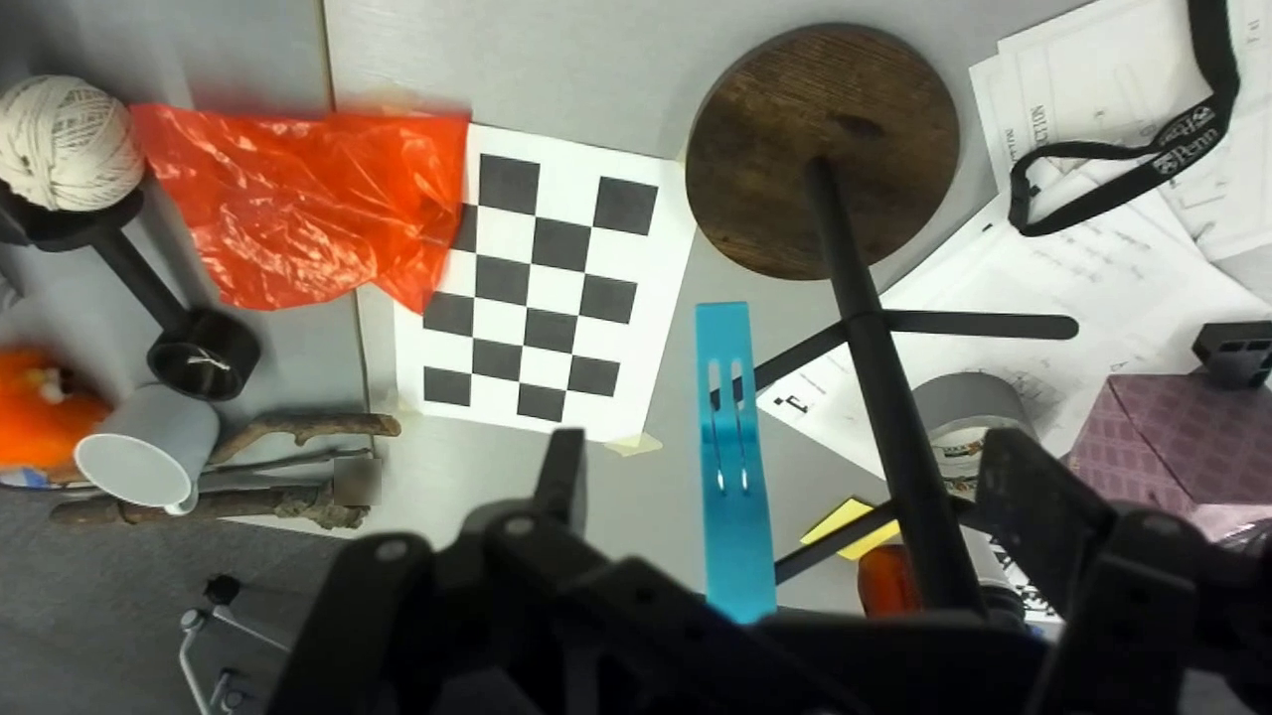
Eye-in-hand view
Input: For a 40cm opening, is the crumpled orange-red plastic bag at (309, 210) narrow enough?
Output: Yes
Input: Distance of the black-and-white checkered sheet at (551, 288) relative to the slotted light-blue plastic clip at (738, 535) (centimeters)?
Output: 34.2cm
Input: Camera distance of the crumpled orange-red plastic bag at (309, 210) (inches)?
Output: 19.4in
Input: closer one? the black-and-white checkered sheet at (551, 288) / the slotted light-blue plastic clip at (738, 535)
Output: The slotted light-blue plastic clip
